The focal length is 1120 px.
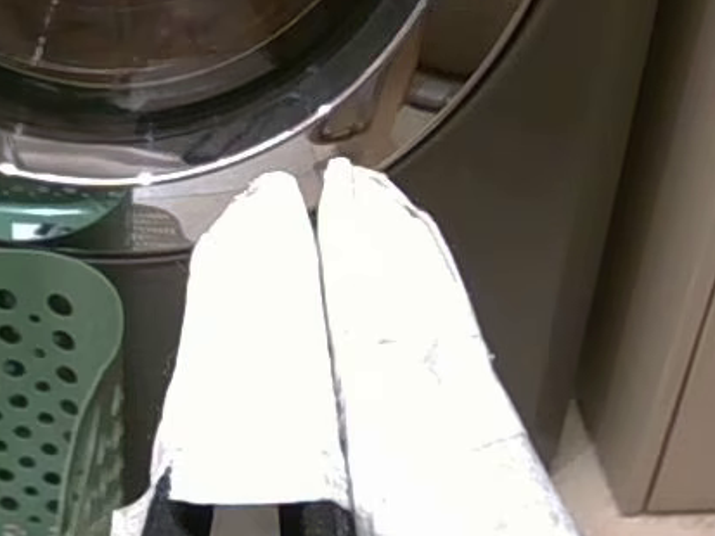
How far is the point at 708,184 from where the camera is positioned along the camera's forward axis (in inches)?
30.28

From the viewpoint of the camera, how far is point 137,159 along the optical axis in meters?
0.698

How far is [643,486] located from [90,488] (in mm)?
494

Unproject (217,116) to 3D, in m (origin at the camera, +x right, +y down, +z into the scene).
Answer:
(-0.090, -0.094, 0.701)

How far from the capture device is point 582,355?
3.221 ft

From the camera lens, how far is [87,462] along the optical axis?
620mm

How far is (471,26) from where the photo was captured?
67.5 centimetres

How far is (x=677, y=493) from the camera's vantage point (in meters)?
0.961

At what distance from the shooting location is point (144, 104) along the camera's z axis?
2.247ft

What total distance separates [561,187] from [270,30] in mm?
228

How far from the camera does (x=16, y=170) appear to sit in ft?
2.227

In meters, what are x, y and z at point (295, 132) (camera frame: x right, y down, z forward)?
(-0.041, -0.083, 0.690)

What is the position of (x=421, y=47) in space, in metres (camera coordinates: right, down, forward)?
(0.034, -0.130, 0.677)

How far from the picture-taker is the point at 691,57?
757 millimetres
